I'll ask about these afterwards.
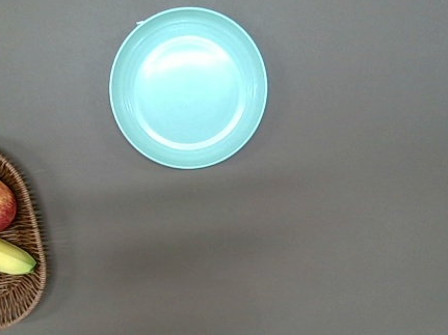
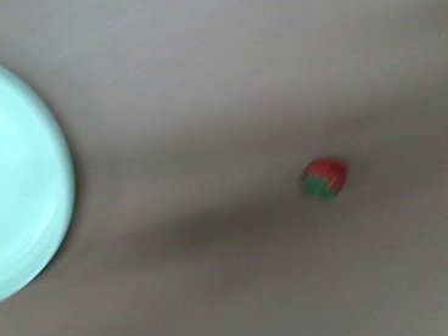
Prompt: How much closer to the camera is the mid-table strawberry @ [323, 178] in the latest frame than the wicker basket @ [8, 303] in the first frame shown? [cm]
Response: 21.1 cm

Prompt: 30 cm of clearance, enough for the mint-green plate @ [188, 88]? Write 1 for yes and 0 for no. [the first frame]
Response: 1

